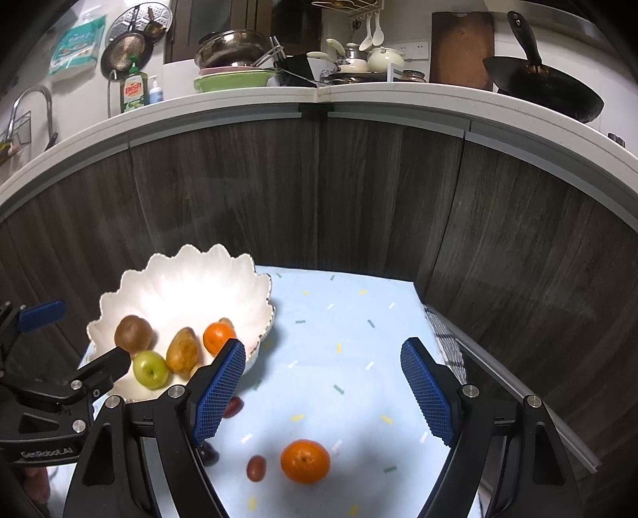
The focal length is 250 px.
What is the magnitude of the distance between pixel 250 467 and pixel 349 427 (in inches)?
4.49

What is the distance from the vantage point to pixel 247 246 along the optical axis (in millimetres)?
613

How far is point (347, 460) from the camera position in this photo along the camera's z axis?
195 millimetres

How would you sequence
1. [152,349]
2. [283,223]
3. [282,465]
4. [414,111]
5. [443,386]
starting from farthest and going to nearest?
[283,223] → [414,111] → [152,349] → [282,465] → [443,386]

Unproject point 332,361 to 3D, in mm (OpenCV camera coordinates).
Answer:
(14, 110, 298)

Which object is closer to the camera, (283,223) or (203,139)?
(203,139)

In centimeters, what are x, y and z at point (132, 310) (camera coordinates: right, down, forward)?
(-30.6, 5.8, 30.8)

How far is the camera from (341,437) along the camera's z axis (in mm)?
218

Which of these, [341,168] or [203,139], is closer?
[203,139]

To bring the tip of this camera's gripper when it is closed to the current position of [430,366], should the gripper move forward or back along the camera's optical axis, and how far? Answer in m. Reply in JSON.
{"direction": "back", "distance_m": 0.043}

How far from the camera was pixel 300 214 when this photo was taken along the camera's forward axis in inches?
25.73

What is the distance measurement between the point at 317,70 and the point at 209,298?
41.13 inches

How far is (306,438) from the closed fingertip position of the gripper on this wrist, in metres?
0.16

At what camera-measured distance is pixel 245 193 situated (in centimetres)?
53.2

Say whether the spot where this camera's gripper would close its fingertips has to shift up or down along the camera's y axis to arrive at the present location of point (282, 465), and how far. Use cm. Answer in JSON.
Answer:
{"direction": "down", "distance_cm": 14.2}

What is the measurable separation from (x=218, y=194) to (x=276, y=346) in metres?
0.37

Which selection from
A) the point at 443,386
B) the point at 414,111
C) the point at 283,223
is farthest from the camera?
the point at 283,223

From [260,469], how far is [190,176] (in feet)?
1.71

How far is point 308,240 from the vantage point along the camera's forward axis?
28.28 inches

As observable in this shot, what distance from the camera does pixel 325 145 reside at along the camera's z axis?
0.54 meters

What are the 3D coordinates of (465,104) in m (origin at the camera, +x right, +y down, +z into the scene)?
(0.188, -0.222, 0.223)

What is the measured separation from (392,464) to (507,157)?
38.4 cm

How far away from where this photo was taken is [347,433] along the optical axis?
0.726 ft

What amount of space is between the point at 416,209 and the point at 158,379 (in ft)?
1.50

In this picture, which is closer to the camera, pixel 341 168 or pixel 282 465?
pixel 282 465

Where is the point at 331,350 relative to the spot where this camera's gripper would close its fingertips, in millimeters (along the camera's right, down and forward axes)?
(12, 63, 182)

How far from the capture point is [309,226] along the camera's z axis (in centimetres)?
69.2
